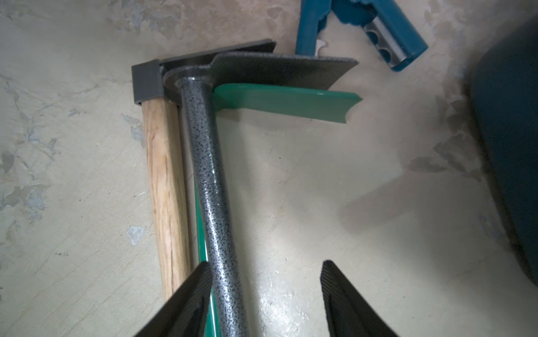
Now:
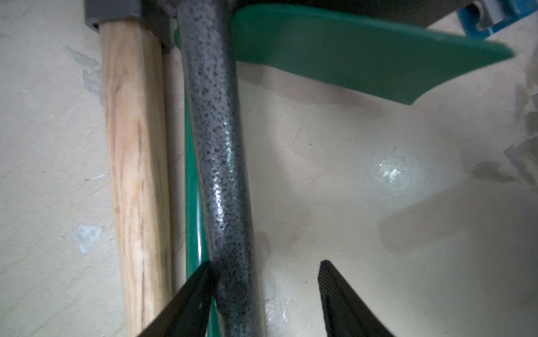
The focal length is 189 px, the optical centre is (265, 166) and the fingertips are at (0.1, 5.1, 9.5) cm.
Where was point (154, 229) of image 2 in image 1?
[177, 221]
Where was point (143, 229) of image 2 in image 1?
[170, 222]
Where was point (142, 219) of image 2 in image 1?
[169, 216]
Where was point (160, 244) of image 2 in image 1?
[181, 231]
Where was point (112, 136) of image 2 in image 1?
[150, 166]
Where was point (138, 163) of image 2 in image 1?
[166, 180]
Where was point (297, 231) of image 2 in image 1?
[275, 221]
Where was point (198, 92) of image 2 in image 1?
[193, 137]
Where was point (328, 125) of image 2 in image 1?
[291, 143]
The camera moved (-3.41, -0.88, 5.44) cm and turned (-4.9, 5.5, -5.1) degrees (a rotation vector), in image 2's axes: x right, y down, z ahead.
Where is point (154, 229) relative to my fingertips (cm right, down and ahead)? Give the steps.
Match in image 1: (177, 221)
Lens distortion: small
Without the rotation = (177, 221) rotated by (4.9, -5.5, 5.1) degrees = (152, 197)
Disparity in y = 197 - 229 = -32 px
Pixels from centre = 197 - 166 = 31 px
Depth = (focal length · move down - pixels from centre · move ahead) / disparity = (189 · (-0.88) - 31 · 5.44) / (-32) = (-166.32 - 168.64) / (-32) = -334.96 / (-32) = 10.5 cm
Right of the camera ≈ -6.2 cm
Down from the camera ≈ 3.2 cm
From the fingertips = (right, down, depth) - fingertips = (-6.2, 3.2, 10.5) - (0.1, 5.1, 9.5) = (-6.3, -1.9, 1.0) cm
Between the fingers? no
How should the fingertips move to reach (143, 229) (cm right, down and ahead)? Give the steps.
Match in image 1: (170, 222)
Lens distortion: small
Without the rotation = (170, 222) rotated by (4.9, -5.5, 5.1) degrees = (144, 198)
Disparity in y = 198 - 229 = -31 px
Pixels from centre = 198 - 166 = 32 px
Depth = (focal length · move down - pixels from centre · move ahead) / disparity = (189 · (-0.88) - 32 · 5.44) / (-31) = (-166.32 - 174.08) / (-31) = -340.4 / (-31) = 11.0 cm
Right of the camera ≈ -7.1 cm
Down from the camera ≈ 3.4 cm
From the fingertips = (right, down, depth) - fingertips = (-7.1, 3.4, 11.0) - (0.1, 5.1, 9.5) = (-7.2, -1.7, 1.5) cm
Between the fingers? no
